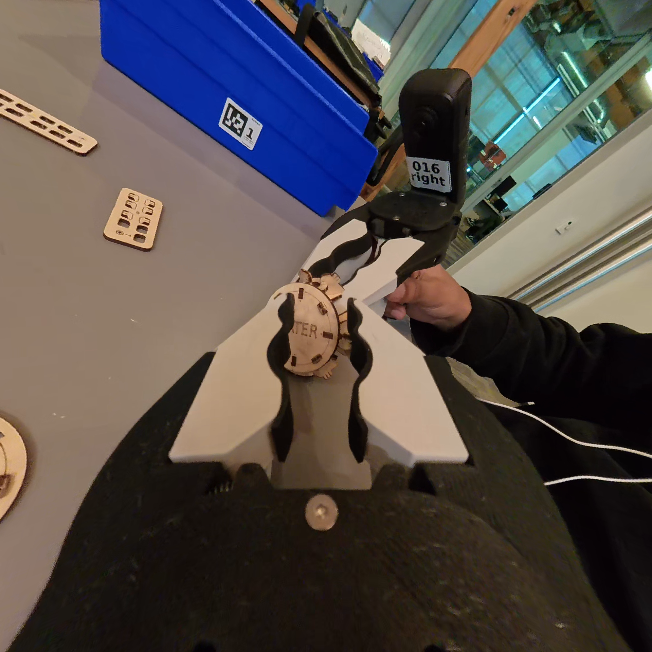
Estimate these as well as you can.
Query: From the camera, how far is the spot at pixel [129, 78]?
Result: 275 millimeters.
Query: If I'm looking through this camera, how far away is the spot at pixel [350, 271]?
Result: 244 millimeters.
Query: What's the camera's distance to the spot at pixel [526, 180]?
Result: 3944 millimeters.
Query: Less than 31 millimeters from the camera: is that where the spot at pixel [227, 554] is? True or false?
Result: False.
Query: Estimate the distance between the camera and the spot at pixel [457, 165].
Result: 205 millimeters.
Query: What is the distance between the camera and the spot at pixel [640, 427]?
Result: 248 millimeters.
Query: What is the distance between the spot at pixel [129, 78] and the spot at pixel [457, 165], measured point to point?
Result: 331 millimeters.
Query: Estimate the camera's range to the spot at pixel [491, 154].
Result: 4513 millimeters.
